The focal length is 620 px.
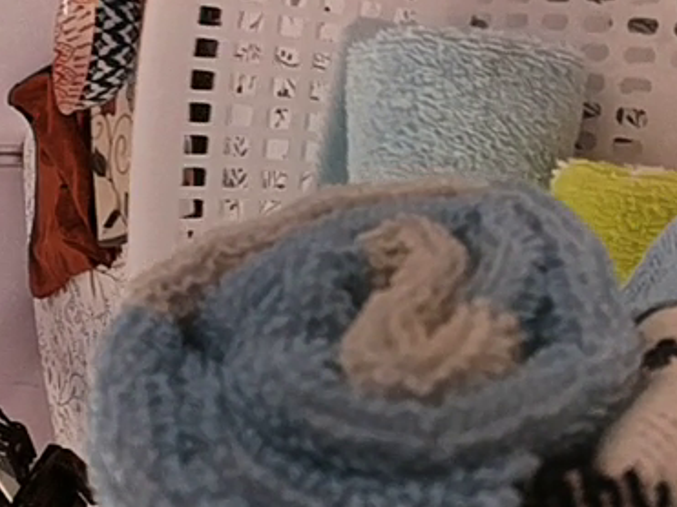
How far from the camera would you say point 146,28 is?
18.5cm

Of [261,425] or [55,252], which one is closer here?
[261,425]

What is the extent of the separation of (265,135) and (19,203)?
87.9 centimetres

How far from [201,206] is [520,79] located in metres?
0.109

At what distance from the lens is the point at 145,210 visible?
0.639 feet

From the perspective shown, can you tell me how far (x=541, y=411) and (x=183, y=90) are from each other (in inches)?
6.43

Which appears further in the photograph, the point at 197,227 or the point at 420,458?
the point at 197,227

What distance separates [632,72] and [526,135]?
0.163ft

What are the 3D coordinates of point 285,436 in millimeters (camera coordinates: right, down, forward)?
(-5, 18, 59)

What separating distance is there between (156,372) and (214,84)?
0.147 metres

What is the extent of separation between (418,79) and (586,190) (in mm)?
49

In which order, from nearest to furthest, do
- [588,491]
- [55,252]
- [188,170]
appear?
1. [588,491]
2. [188,170]
3. [55,252]

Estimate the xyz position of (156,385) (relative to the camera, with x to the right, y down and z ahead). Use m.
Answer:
(-0.020, 0.014, 0.063)

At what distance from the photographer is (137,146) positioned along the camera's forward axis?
0.632 ft

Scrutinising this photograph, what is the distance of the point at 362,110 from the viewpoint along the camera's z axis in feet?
0.529

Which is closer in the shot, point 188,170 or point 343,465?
point 343,465

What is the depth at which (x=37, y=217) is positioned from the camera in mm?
766

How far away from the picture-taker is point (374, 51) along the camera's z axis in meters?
0.154

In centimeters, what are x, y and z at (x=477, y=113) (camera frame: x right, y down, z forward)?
(3.3, -3.4, 14.5)

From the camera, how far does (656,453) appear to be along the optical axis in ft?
0.183

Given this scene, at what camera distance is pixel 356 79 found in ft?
0.533

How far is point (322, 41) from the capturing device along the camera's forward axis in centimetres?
20.6

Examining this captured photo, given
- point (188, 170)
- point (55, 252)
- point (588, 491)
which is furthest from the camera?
point (55, 252)
